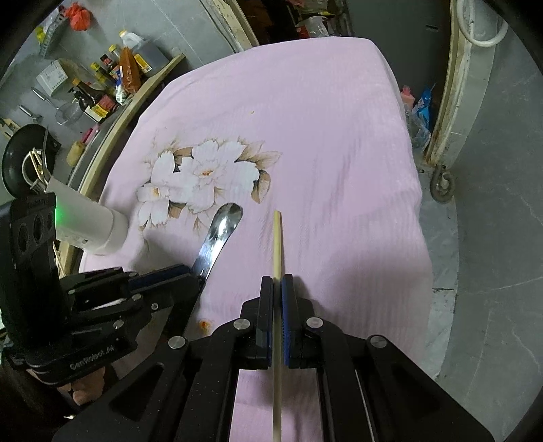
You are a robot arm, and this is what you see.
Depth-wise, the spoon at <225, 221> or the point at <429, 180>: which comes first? The spoon at <225, 221>.
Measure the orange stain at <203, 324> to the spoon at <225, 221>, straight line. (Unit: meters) Approx. 0.083 meters.
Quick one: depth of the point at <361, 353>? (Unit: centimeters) Approx. 6.5 centimeters.
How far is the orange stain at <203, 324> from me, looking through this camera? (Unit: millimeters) Approx. 140 millimeters.
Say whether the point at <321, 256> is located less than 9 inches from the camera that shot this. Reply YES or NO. YES.
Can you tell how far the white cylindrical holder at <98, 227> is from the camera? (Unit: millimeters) Approx. 190 millimeters.
